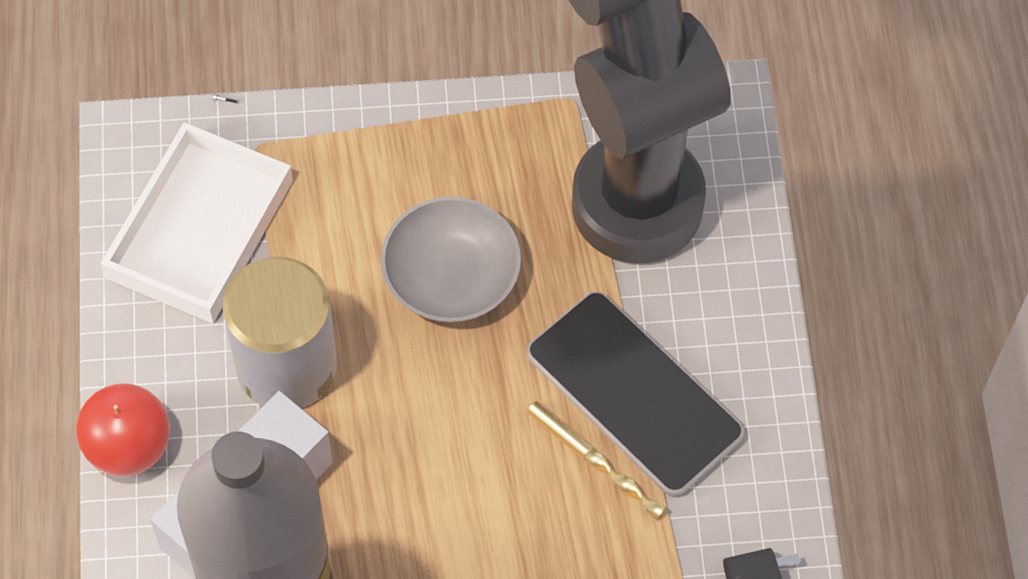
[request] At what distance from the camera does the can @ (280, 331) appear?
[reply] 1.68 m.
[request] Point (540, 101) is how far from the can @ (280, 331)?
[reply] 0.33 m.
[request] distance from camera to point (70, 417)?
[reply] 2.57 m.
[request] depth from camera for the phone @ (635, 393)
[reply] 1.78 m.
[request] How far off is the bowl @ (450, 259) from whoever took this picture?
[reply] 1.83 m.
